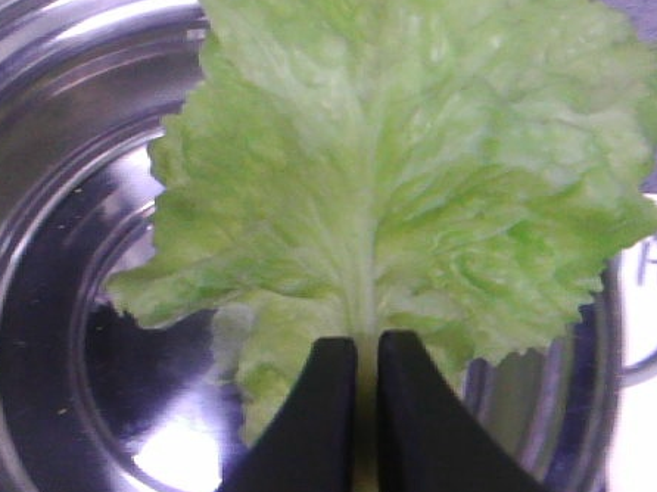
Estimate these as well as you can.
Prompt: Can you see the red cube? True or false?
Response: False.

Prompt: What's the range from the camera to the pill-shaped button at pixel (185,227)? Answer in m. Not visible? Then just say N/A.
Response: N/A

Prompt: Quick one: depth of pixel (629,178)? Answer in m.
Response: 0.151 metres.

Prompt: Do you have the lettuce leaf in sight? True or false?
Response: True.

